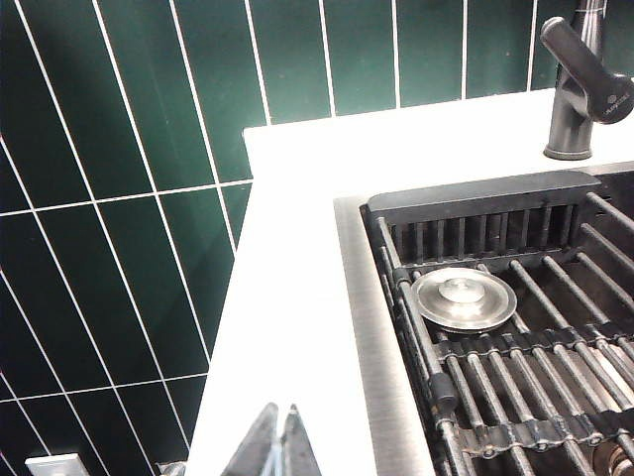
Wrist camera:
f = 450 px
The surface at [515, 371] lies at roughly 329mm from the camera.
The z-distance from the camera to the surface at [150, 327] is 653mm.
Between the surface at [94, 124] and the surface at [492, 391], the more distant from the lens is the surface at [94, 124].
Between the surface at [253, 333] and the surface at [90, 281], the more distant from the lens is the surface at [90, 281].
